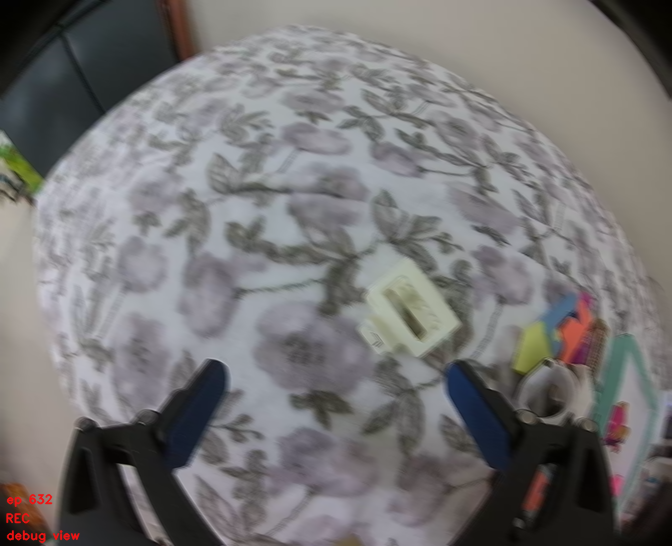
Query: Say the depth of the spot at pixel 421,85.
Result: 27.2 centimetres
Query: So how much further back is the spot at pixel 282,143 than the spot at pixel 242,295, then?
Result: 4.6 centimetres
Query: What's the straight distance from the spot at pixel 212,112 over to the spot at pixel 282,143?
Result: 12.7 centimetres
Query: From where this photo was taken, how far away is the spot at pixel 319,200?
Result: 19.4 centimetres
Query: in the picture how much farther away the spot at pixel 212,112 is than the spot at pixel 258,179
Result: 3.6 centimetres
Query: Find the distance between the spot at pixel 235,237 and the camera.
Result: 18.2 centimetres
